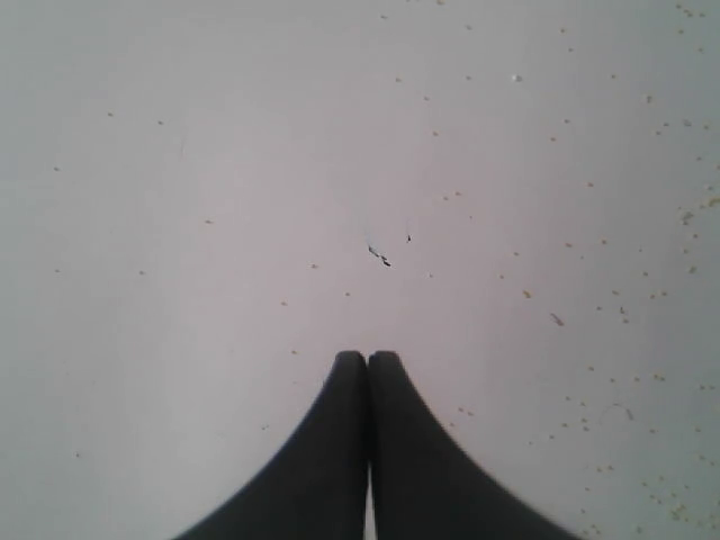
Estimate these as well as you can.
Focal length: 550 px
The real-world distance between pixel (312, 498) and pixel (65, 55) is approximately 11 inches.
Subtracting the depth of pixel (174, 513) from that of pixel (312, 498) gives -8 inches.
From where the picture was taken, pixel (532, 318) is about 10 inches away.
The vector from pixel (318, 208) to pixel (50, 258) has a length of 5 inches.
